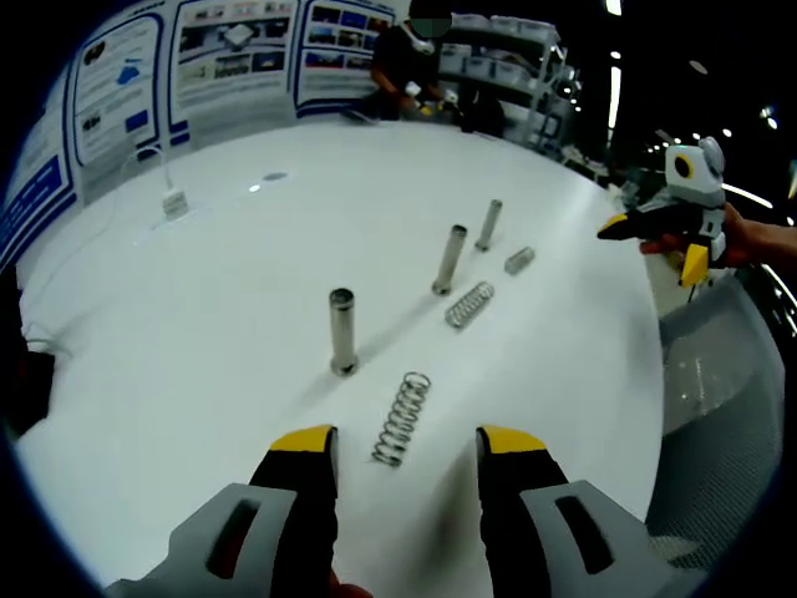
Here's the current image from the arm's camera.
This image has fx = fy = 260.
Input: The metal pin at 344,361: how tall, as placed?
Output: 5.9 cm.
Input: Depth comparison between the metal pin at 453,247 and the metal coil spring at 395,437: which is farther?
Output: The metal pin.
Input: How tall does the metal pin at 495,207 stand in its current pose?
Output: 5.5 cm.
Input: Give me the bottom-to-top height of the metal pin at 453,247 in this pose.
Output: 5.7 cm.
